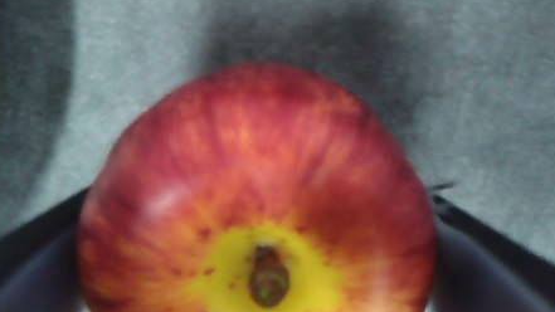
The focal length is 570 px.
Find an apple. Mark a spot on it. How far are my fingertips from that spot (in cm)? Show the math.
Where the fingertips would meet: pixel (261, 200), depth ≈ 13.4 cm
Apple: pixel (256, 215), depth ≈ 9.1 cm
Ahead = object depth - fingertip depth = 9.1 - 13.4 = -4.3 cm
Right of the fingertips ≈ -0.1 cm
Down from the fingertips ≈ -0.6 cm
Total distance = √(ahead² + right² + down²) = √((-4.3)² + (-0.1)² + (-0.6)²) = 4.3 cm
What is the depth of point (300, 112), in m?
0.094
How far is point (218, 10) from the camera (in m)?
0.161
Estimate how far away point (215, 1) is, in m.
0.161
